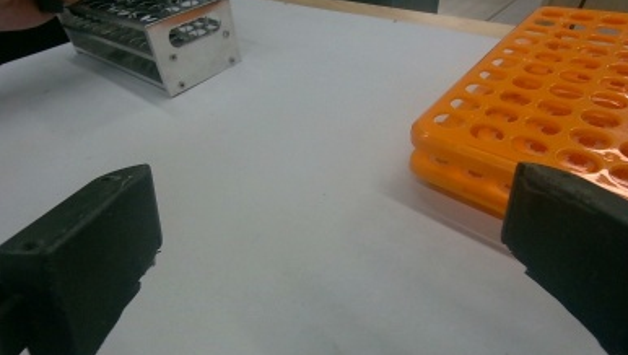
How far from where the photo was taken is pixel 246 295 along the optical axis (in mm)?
192

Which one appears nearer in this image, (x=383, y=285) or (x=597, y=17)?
(x=383, y=285)

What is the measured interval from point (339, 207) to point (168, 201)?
0.406 feet

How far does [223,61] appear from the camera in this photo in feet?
1.312

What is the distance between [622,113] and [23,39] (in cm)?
73.8

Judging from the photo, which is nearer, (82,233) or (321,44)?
(82,233)

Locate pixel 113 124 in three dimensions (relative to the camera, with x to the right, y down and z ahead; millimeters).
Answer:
(-196, -52, 338)

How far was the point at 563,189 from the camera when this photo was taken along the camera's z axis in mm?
71

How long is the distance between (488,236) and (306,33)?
363mm

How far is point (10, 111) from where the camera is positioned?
375 mm

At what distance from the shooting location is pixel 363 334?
172mm

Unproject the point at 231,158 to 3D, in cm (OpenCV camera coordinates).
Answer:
(-6.7, -1.5, 28.4)

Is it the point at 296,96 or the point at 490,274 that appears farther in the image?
the point at 296,96

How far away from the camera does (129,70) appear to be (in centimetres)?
40.4

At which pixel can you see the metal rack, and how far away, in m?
(157, 33), 0.330 m

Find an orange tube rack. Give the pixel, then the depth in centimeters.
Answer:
(562, 88), 23.2 centimeters

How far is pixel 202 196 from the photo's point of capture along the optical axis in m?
0.253

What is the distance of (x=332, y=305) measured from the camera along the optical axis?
184mm

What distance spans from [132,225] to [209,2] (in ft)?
1.152
